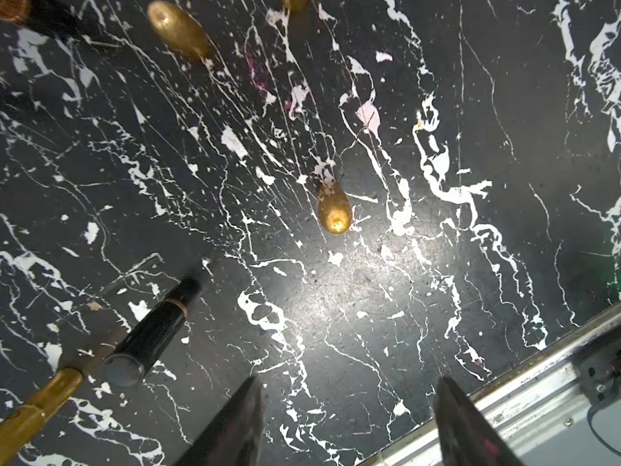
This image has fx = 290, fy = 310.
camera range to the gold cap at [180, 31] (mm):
147
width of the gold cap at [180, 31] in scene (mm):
19
